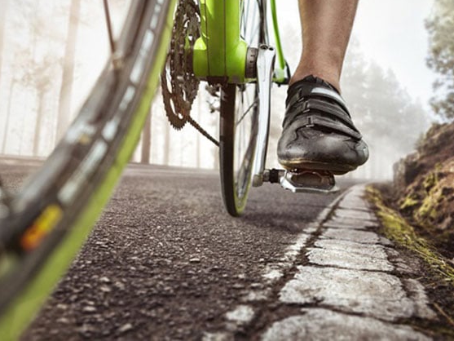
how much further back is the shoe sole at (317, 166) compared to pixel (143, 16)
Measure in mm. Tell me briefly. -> 230 millimetres farther.
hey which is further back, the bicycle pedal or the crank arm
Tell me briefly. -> Looks like the crank arm.
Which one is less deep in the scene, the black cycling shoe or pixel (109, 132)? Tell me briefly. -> The closer one is pixel (109, 132).
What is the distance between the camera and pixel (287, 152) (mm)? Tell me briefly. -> About 547 millimetres from the camera.
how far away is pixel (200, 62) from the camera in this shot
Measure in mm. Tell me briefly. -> About 587 millimetres from the camera.
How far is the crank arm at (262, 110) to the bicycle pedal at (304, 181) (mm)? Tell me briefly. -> Approximately 142 millimetres.
